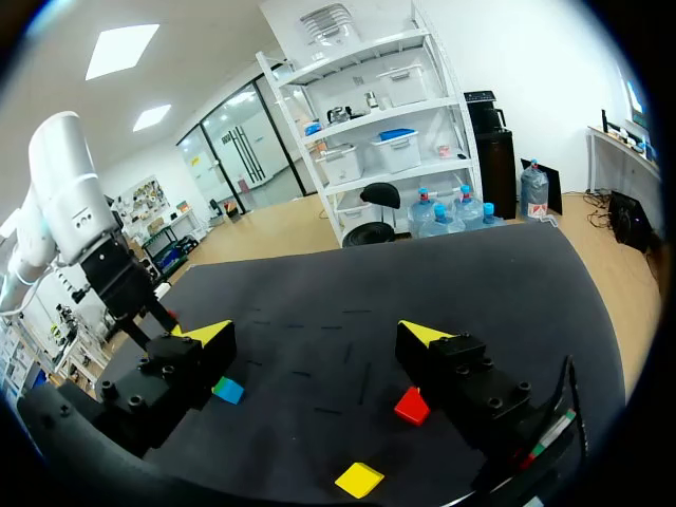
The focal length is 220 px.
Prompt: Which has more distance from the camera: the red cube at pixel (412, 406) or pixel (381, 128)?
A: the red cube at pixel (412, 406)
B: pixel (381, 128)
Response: B

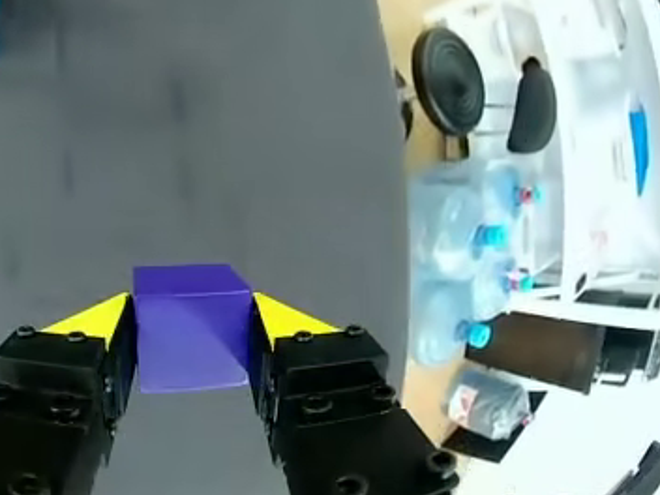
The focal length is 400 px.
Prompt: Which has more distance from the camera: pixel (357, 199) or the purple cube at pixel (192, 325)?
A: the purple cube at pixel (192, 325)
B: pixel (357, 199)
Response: B

